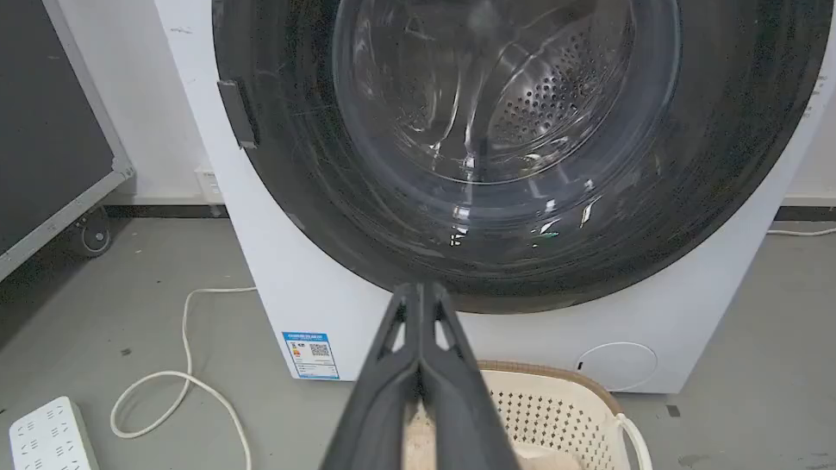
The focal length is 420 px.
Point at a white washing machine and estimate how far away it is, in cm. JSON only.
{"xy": [525, 134], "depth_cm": 44.7}
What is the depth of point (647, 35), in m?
0.363
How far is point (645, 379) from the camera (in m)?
0.613
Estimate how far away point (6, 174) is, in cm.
78.2
